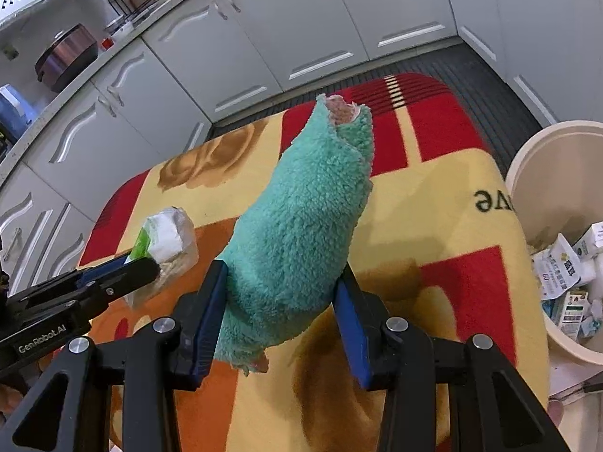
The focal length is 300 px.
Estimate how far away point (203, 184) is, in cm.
35.3
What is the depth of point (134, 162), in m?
1.066
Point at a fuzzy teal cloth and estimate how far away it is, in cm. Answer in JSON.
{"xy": [285, 255], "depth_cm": 10.2}
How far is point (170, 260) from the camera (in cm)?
18.6
